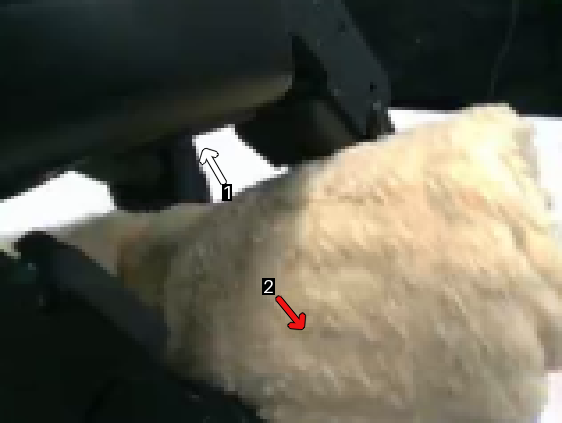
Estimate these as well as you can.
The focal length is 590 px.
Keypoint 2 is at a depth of 10 cm.
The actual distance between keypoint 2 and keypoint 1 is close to 35 cm.
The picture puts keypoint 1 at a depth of 44 cm.
